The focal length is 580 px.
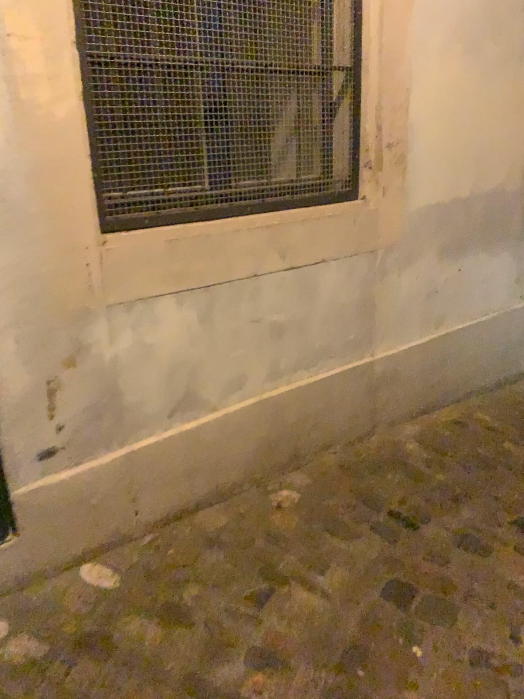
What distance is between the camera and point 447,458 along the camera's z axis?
2.33 meters

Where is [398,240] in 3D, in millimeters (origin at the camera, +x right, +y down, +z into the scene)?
(542, -400, 2297)

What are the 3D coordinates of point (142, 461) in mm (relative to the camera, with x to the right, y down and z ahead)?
(-358, 360, 1754)

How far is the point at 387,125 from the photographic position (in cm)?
213

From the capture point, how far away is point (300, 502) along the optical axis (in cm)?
202

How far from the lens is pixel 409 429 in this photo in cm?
257

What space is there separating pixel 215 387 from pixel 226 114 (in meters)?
0.85

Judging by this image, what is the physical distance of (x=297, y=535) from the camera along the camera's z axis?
1.86 m

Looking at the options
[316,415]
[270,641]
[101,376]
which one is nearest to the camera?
[270,641]

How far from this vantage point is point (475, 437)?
2504 mm

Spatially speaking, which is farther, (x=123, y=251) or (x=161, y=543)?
(x=161, y=543)

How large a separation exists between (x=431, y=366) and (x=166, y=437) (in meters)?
1.38

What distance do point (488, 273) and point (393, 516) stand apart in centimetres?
135

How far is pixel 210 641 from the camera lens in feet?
4.84

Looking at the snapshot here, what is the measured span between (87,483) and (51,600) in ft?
1.04

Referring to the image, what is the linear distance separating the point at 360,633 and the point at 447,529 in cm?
54

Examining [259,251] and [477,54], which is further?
[477,54]

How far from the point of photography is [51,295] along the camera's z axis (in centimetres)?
147

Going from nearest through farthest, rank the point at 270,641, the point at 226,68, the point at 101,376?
the point at 270,641, the point at 101,376, the point at 226,68

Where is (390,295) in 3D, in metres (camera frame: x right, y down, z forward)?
(0.52, -0.19, 2.35)

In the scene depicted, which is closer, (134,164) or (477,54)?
(134,164)

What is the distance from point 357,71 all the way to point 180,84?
2.35ft

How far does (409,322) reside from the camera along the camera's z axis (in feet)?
8.11
